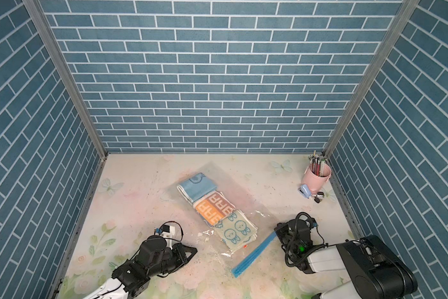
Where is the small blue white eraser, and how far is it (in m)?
(304, 189), 1.051 m
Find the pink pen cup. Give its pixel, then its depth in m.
(316, 176), 1.011 m
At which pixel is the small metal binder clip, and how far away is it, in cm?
(319, 194), 106.1 cm
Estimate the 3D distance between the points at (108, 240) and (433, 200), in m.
1.10
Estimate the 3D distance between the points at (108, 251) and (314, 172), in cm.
90.2
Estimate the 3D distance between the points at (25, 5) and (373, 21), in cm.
114.3
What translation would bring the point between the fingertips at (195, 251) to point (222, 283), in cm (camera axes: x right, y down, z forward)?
9.4, 12.0, 2.0
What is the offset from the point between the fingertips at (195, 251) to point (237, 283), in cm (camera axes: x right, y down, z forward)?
14.5, 12.0, 1.9
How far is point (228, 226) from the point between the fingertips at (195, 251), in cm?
19.2
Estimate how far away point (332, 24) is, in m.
0.81
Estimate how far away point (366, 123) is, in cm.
97.4
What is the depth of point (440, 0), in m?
0.68
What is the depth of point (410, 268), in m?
0.77
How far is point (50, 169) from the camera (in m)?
0.85
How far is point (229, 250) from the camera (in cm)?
87.9
